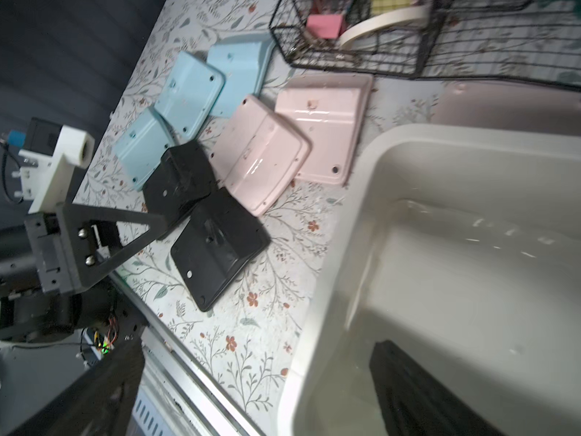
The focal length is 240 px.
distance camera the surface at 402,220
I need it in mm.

294 mm.

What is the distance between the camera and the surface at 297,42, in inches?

14.7 in.

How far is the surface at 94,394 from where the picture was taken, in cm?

6.3 cm.

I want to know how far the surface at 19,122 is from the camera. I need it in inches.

16.8 in.

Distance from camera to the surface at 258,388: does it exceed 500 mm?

No.

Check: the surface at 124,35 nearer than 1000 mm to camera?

Yes.

